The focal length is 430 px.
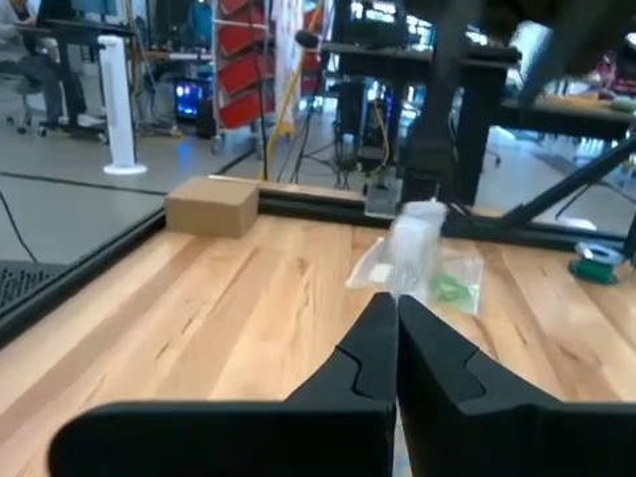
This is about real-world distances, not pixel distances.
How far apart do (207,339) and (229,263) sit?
15.6 cm

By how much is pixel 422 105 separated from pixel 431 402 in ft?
1.938

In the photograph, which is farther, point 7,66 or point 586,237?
point 7,66

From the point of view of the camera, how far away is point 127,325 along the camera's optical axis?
419 mm

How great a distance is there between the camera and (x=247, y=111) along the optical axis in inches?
150.41

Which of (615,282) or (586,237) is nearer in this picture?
(615,282)

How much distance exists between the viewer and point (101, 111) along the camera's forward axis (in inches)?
161.40

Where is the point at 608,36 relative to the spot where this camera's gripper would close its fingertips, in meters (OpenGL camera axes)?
(0.104, 0.107, -0.064)

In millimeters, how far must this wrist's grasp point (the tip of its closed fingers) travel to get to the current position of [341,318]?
345

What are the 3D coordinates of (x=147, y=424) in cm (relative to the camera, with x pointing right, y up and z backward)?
(-1.4, -1.5, -3.6)

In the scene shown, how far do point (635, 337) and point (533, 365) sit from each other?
0.512 ft

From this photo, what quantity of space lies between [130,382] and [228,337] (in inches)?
3.56

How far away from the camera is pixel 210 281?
1.646ft

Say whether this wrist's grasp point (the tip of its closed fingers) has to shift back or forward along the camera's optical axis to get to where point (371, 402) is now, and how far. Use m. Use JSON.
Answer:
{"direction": "back", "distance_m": 0.052}

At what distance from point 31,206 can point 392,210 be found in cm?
263.0

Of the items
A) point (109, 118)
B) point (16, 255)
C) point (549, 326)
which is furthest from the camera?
point (109, 118)

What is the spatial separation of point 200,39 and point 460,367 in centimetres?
472.5

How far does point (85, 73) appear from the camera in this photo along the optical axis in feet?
13.176

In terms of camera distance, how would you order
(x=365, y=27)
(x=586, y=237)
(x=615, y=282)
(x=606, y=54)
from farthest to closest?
1. (x=365, y=27)
2. (x=586, y=237)
3. (x=615, y=282)
4. (x=606, y=54)

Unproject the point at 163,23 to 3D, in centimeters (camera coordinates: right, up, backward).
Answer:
(-145.2, 203.7, -419.7)

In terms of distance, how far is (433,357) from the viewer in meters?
0.070

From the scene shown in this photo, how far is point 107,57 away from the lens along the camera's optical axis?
305.8cm

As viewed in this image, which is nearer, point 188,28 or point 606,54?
point 606,54

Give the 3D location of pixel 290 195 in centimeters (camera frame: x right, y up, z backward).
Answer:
(-4.5, 7.4, -74.9)

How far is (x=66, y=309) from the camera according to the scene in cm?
43.7

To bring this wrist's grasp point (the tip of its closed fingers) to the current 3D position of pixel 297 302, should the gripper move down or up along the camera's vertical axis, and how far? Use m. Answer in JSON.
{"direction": "down", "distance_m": 0.050}

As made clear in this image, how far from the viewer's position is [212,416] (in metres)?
0.035
